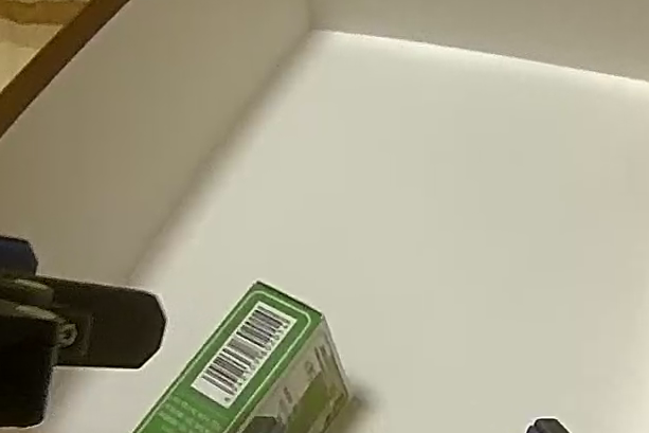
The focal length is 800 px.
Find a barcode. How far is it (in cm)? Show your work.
Position in the image: (262, 328)
Opposite edges: (208, 398), (278, 310)
Apparent span = sqrt((278 - 208)**2 + (398 - 310)**2) = 112 px
True span ~ 3.7 cm
Depth = focal length * true span / apparent span = 800 * 3.7 / 112 = 26.4 cm
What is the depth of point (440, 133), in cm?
37.8
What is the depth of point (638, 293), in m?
0.306
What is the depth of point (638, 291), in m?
0.307
